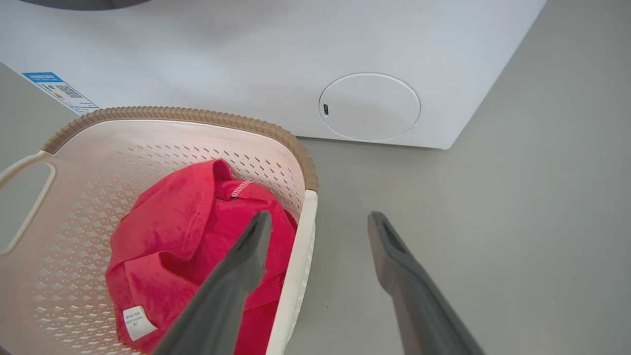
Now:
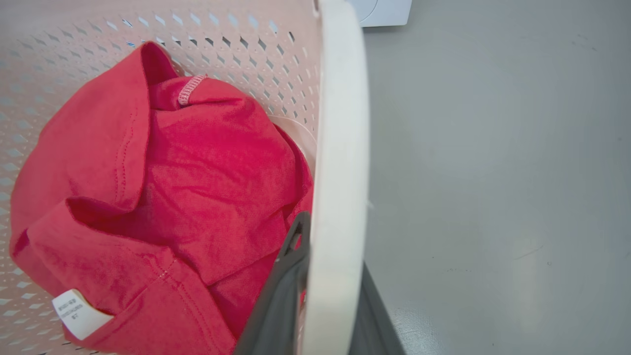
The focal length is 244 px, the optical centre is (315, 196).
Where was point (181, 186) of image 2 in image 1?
moved
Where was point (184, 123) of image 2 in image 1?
moved
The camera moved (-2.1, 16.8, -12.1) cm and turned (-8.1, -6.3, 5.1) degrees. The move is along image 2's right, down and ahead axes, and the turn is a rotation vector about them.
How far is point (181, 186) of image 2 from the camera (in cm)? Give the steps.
In image 1: it moved, so can't triangulate
Depth ≈ 15.7 cm
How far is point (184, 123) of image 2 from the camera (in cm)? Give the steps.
In image 1: it moved, so can't triangulate
Depth ≈ 15.7 cm
